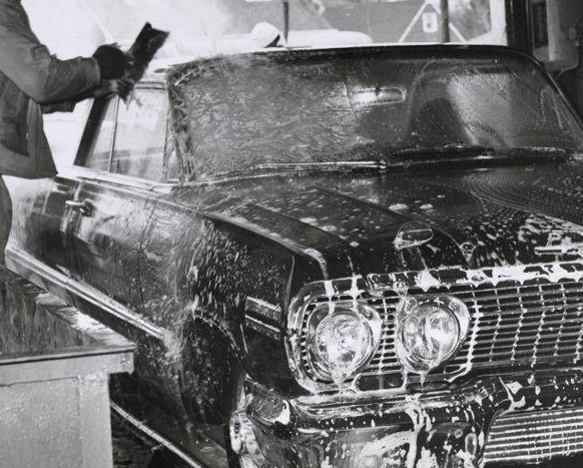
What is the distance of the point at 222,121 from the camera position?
4312mm

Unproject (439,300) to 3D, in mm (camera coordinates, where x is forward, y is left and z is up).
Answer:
(3203, -375, -168)

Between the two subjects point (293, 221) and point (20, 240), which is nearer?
point (293, 221)

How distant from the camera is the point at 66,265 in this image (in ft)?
16.7

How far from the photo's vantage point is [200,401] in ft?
12.2

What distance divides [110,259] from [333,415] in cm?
161

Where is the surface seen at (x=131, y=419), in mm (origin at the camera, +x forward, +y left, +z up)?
(4170, 523, -607)

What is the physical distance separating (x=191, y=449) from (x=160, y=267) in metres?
0.84

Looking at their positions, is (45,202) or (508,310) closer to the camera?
(508,310)

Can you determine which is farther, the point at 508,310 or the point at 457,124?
the point at 457,124

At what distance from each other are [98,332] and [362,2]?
31.4 ft

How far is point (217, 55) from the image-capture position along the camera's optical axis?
14.7ft

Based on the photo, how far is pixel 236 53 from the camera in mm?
4474

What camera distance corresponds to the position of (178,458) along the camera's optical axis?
376 cm

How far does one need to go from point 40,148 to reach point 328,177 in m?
1.56

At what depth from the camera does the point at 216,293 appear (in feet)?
11.8

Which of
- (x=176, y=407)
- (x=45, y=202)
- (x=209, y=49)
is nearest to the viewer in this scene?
(x=176, y=407)

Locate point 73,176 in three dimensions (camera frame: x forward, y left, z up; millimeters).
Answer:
(5268, 907, 238)

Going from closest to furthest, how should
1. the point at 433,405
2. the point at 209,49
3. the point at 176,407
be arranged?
the point at 433,405 → the point at 176,407 → the point at 209,49

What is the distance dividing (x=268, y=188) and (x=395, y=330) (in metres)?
0.96

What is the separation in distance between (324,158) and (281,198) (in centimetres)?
44

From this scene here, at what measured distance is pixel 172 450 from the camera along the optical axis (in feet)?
12.4

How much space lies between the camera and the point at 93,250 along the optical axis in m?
4.73
